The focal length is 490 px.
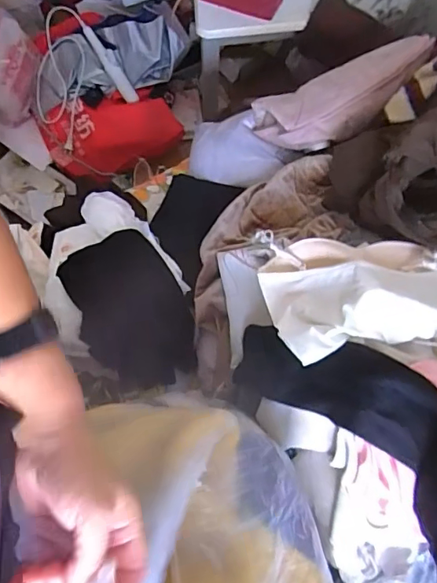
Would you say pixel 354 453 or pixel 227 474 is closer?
pixel 227 474

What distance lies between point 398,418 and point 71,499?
14.81 inches

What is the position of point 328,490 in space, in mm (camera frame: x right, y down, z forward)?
(131, 238, 612)

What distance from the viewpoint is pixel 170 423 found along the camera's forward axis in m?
0.52

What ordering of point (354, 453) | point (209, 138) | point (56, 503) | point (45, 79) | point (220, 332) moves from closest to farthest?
point (56, 503)
point (354, 453)
point (220, 332)
point (209, 138)
point (45, 79)

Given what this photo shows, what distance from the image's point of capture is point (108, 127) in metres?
1.26

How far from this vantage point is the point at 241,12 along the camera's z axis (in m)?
1.04

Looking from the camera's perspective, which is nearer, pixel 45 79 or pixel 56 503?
pixel 56 503

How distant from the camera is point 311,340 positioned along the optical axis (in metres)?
0.61

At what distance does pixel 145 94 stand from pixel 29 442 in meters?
1.20

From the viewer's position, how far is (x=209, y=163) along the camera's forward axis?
87.1cm

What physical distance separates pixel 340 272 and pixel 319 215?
159mm

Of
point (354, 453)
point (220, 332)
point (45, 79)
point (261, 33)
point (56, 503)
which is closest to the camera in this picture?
point (56, 503)

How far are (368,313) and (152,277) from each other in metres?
0.36

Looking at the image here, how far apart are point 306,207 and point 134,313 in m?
0.33

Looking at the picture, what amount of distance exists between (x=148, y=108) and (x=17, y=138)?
0.39 metres

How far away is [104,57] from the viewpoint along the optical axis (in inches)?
48.96

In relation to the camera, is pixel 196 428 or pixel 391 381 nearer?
pixel 196 428

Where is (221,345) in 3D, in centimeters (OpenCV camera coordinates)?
(0.4, 8.2, 75.5)

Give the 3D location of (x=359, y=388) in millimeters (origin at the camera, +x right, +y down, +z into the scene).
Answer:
(159, 108, 567)

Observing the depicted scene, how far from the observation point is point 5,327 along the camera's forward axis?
30.8 centimetres

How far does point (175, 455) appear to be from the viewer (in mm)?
455

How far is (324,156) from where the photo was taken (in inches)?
31.61
